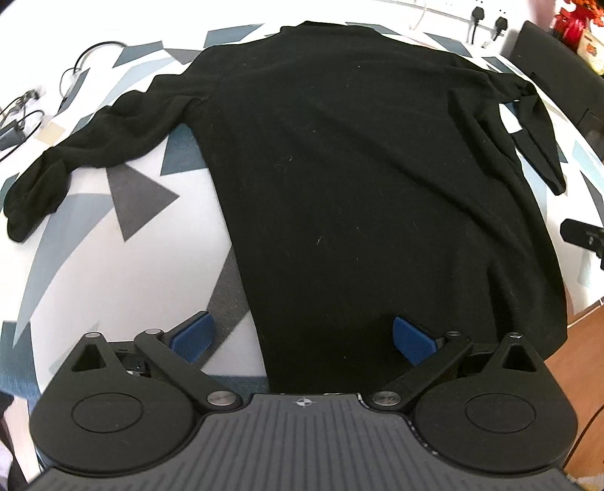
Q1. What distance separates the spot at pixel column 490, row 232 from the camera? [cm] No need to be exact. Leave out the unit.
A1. 18

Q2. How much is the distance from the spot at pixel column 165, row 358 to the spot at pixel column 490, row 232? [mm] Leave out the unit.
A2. 221

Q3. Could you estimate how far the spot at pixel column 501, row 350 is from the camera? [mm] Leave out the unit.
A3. 71

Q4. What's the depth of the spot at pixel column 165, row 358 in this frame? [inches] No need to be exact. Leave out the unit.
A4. 3

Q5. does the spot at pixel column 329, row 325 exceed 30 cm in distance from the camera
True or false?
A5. false

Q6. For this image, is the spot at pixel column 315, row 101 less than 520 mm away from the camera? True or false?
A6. true

